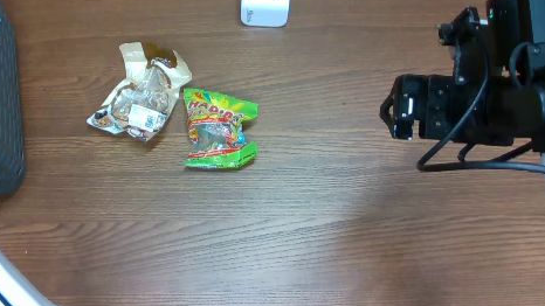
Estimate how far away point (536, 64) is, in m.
0.426
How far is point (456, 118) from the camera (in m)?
0.529
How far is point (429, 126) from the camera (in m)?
0.539
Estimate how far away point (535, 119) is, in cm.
38.8
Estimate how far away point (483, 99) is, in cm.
50.0
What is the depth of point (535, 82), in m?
0.394
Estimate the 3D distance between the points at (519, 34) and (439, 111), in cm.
11.5
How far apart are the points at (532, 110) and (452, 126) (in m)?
0.153
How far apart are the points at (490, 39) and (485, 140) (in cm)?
12.4
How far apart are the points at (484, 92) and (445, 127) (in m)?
0.056
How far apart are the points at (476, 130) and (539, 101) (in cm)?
13.3
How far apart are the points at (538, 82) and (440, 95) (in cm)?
15.1
